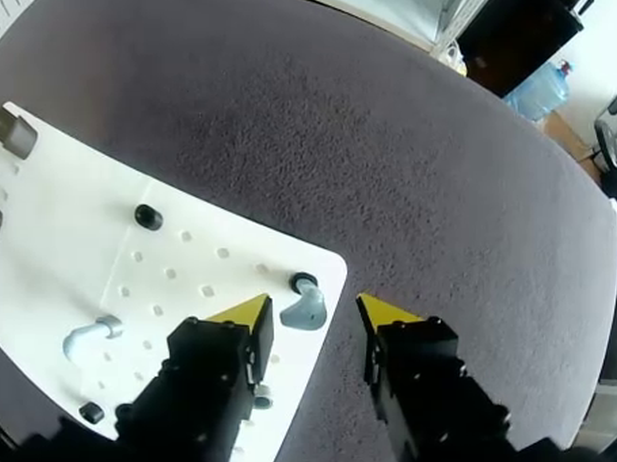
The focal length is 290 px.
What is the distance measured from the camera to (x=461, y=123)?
180 mm

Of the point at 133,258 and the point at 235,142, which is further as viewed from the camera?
the point at 235,142

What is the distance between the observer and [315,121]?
0.525ft

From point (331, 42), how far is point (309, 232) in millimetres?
139

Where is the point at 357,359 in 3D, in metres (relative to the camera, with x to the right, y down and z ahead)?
(0.025, 0.069, 0.140)

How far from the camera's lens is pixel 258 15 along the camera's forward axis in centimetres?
16.9

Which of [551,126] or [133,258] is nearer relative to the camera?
[133,258]

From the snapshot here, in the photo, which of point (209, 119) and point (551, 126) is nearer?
point (209, 119)

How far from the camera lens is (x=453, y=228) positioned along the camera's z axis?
163 millimetres

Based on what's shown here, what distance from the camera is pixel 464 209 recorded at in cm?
16.7

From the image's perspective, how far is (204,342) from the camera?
77mm

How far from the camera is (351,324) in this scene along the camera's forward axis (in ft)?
0.471

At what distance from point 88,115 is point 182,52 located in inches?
3.08

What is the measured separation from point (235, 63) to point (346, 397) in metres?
0.212

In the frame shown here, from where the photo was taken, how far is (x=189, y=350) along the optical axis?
2.94 inches

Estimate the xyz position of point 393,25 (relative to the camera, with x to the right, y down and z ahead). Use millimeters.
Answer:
(366, -884, 966)

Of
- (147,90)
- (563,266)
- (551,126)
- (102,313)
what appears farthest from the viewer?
(551,126)

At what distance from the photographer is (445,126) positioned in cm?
17.7

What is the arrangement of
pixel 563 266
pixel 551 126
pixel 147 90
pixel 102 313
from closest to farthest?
pixel 102 313, pixel 147 90, pixel 563 266, pixel 551 126

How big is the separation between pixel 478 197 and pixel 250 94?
164 millimetres

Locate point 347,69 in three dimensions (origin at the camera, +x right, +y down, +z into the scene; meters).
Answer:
(0.026, -0.109, 0.172)

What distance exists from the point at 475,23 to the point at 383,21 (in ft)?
1.738

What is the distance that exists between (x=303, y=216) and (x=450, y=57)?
129.6 centimetres
